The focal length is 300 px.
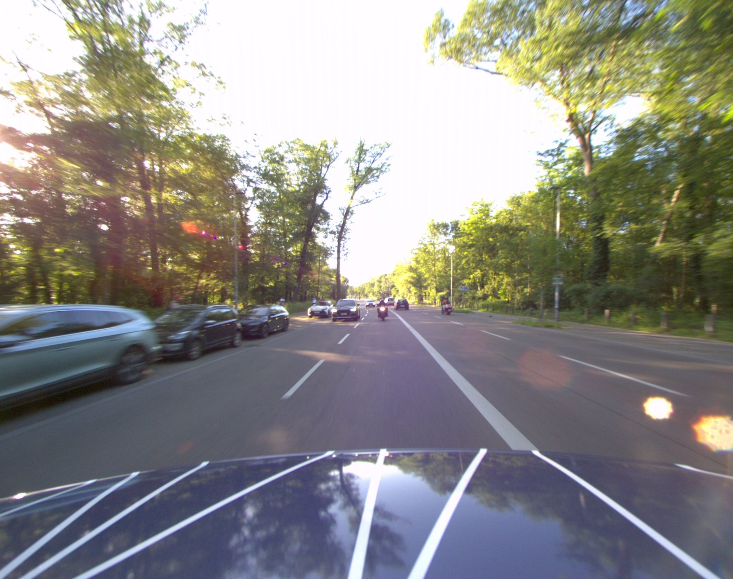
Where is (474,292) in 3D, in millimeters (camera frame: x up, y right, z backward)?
(-493, 16989, -45092)

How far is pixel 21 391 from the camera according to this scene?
14.4 feet

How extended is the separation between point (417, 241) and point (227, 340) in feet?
200

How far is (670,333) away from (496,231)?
110ft

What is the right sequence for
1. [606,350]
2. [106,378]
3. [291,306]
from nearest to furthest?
[106,378]
[606,350]
[291,306]

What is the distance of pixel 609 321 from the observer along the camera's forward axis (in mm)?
14752

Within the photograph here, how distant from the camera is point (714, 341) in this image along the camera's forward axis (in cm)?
982

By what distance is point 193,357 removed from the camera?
8.44m

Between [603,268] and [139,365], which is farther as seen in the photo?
[603,268]

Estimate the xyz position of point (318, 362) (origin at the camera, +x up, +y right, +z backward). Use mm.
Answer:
(-2006, -1295, -8225)

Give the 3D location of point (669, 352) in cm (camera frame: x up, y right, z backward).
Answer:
(-179, 869, -789)

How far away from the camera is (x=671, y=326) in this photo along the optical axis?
12.7 metres

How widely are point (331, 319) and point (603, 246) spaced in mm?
21374

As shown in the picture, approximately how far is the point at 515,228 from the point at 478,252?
23.5ft

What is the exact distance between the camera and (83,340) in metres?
5.48

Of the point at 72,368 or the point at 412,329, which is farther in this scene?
the point at 412,329

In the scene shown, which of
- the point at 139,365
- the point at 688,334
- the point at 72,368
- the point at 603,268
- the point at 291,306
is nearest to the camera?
the point at 72,368

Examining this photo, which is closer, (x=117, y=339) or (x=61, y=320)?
(x=61, y=320)

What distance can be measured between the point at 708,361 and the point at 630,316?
963cm

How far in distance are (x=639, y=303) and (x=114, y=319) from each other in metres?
22.7

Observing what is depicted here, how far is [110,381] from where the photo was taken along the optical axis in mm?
5729

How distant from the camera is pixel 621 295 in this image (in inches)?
631

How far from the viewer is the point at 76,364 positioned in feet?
16.7
